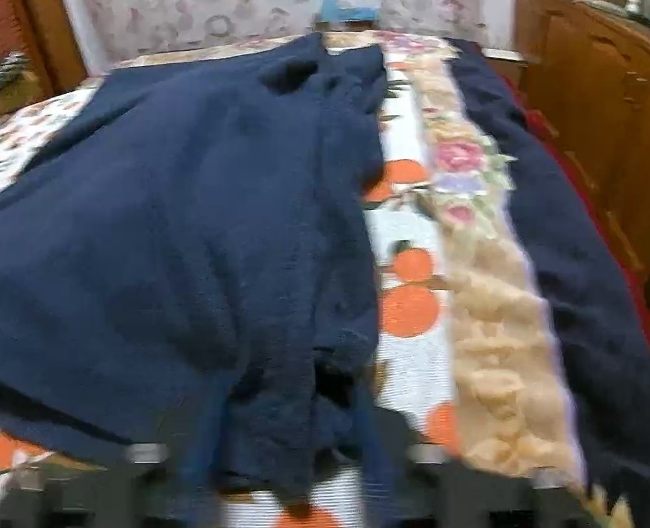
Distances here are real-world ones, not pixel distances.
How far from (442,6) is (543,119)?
0.74 meters

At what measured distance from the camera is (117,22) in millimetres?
1767

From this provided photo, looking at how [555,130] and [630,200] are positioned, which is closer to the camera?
[630,200]

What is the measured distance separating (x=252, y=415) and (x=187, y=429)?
2.4 centimetres

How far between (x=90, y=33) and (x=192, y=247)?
251.2cm

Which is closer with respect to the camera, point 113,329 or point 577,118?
point 113,329

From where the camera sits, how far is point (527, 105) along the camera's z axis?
5.705ft

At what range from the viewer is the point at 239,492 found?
97mm

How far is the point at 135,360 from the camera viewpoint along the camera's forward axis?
11.4cm

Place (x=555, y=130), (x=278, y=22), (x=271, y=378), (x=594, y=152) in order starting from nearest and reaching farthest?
(x=271, y=378) → (x=594, y=152) → (x=555, y=130) → (x=278, y=22)

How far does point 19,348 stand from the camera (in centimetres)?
10.7

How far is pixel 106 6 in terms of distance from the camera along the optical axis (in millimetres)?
1680

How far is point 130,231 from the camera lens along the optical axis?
12.4cm

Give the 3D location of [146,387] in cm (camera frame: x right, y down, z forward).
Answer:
(-5.4, 3.7, 11.1)

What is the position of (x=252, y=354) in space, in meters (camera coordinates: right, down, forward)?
(-0.020, 0.025, 0.108)

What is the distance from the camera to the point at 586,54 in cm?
112.9

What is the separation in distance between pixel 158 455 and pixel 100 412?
2.14 inches

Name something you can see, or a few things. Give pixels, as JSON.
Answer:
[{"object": "dark blue blanket", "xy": [582, 251]}]
